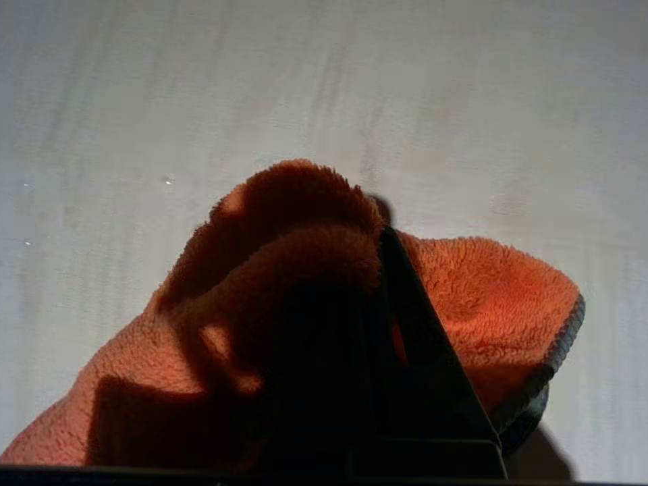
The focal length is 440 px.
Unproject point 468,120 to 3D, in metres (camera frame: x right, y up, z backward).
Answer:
(0.054, 0.046, -0.167)

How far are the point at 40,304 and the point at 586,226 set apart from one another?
20.0 cm

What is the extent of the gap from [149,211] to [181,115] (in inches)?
1.46

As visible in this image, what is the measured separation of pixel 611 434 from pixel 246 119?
6.92 inches

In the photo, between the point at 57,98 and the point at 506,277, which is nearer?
the point at 506,277

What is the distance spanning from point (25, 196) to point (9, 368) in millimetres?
60

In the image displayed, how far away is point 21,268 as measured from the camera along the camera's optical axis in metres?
0.15

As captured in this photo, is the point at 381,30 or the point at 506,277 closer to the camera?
the point at 506,277

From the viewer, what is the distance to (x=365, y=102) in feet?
0.54

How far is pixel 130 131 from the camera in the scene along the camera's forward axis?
0.518ft

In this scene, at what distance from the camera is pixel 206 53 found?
0.533 ft

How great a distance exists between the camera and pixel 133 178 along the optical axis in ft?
0.51

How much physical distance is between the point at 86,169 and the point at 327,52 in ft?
0.32

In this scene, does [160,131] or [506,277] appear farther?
[160,131]

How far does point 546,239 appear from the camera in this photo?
0.17 meters

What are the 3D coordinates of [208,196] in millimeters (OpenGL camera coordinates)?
(-41, 17, -158)

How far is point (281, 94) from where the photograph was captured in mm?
163

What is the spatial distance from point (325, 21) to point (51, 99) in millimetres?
104

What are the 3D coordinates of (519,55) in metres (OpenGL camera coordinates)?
(0.075, 0.072, -0.171)

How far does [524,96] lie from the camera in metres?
0.17

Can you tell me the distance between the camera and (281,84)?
0.536 feet
